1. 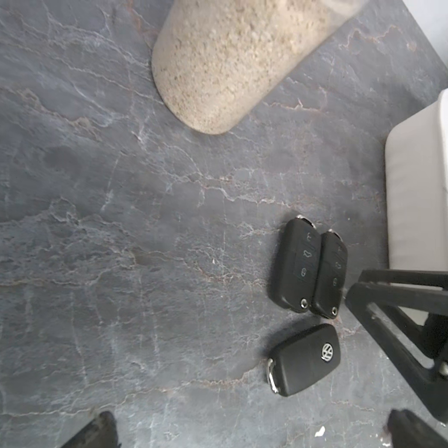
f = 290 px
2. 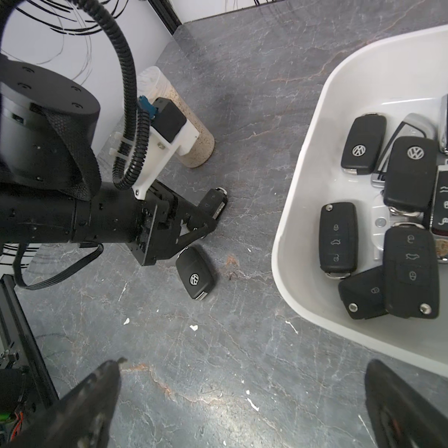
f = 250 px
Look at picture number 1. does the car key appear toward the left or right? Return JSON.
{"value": "right"}
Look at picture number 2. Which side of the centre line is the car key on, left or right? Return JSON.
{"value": "right"}
